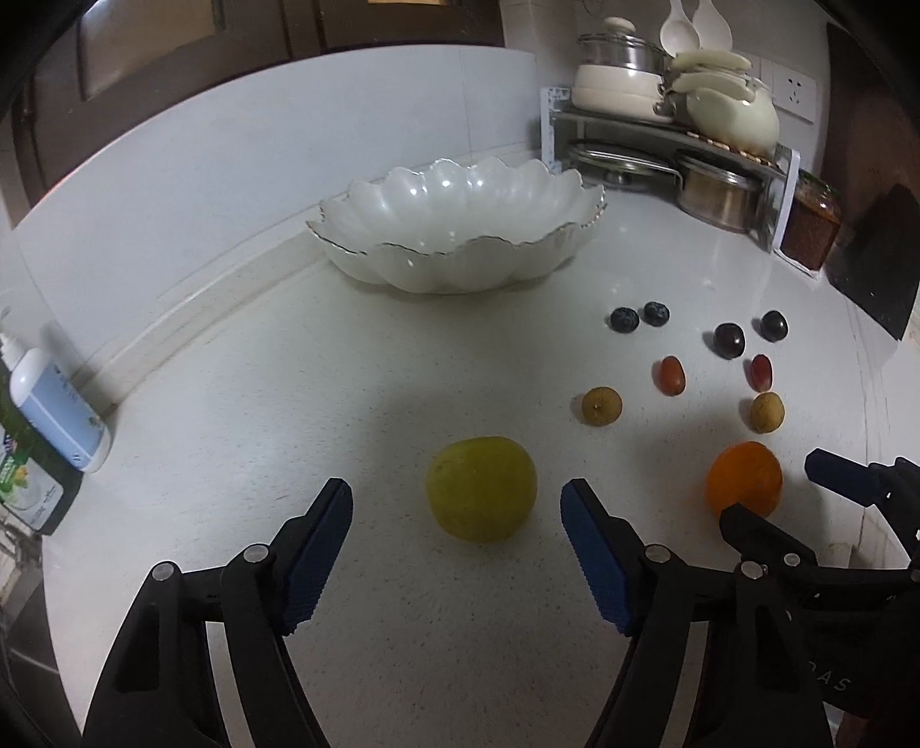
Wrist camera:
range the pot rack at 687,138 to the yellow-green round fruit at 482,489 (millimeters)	520
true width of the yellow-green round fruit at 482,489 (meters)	0.05
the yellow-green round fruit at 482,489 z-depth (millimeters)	130
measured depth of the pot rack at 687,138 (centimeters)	31
